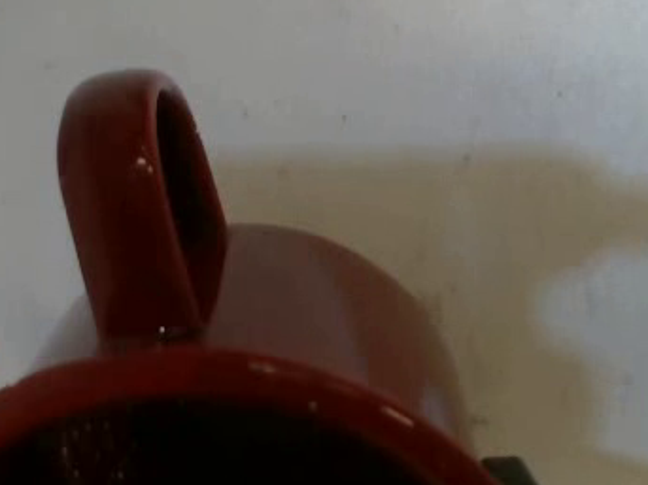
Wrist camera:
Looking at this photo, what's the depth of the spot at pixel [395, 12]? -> approx. 24.4 cm
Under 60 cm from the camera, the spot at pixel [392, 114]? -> yes
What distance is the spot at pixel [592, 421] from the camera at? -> approx. 25.0 cm
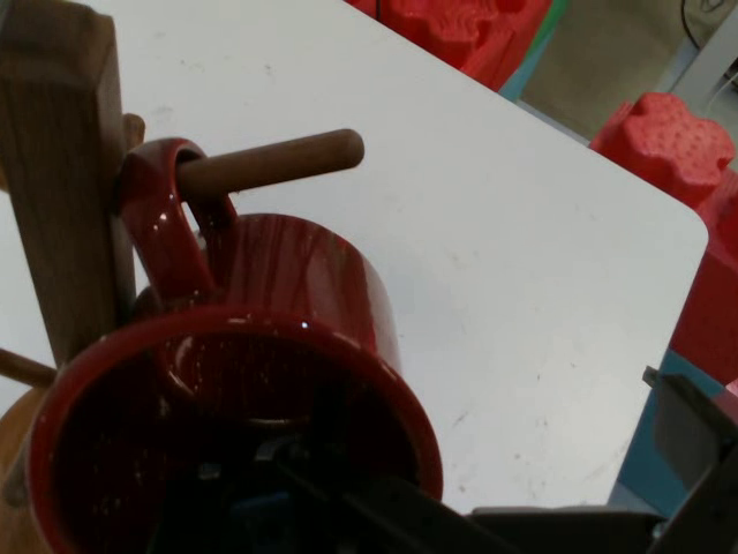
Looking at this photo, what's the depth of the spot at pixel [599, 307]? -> approx. 55.2 cm
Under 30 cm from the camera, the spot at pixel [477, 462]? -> no
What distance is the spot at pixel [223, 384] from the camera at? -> approx. 24.7 cm
